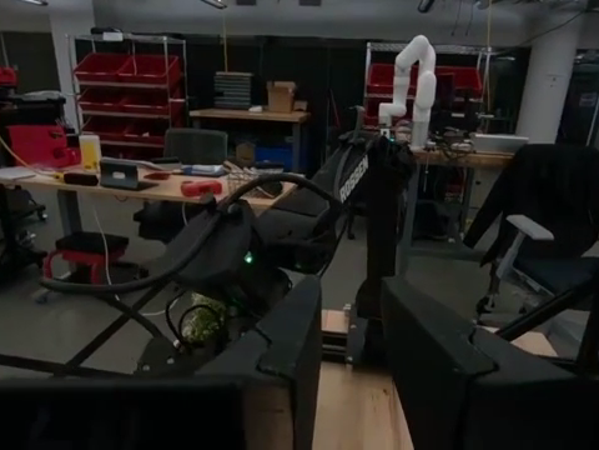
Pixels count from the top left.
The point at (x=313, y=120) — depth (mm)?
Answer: 5277 mm
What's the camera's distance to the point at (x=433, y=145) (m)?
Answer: 2.526 m
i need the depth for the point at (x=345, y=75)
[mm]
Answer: 5124 mm
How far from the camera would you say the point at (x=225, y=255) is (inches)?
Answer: 12.8 in
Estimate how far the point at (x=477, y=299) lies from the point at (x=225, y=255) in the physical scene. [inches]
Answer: 109.8 in
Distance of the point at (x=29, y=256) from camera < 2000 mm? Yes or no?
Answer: no
